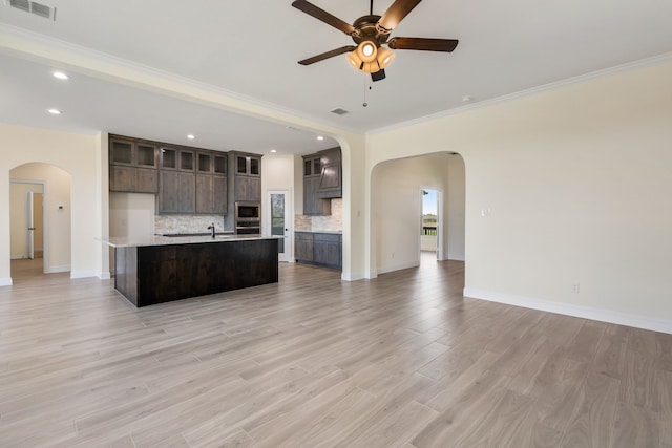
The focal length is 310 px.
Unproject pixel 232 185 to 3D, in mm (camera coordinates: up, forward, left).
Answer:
(1009, 8016, 2687)

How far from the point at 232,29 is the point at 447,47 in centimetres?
191

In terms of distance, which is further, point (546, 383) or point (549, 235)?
point (549, 235)

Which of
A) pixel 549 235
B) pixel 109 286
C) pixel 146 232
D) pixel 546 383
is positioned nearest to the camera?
pixel 546 383

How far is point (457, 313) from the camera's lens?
409cm

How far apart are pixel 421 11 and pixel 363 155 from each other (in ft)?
12.7

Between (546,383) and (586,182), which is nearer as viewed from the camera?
(546,383)

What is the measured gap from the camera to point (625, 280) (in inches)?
142

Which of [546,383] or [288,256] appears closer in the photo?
[546,383]

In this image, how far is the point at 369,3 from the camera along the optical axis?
250cm

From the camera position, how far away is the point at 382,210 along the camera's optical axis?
716 centimetres

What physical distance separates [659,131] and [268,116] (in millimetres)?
4813

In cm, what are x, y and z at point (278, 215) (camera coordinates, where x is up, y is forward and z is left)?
(24, 871, 162)

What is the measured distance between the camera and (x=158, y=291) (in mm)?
4473

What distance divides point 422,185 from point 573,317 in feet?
16.3

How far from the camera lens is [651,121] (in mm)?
3439

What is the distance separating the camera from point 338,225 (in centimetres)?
812

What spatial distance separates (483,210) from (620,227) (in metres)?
1.57

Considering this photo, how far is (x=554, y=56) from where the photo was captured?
3.28m

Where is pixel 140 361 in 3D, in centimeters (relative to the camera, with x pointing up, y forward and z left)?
(-121, 272, 173)

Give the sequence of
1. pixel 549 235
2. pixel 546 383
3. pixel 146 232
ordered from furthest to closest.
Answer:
pixel 146 232 → pixel 549 235 → pixel 546 383

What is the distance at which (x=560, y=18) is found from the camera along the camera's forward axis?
2.65 meters

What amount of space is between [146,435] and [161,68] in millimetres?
3591
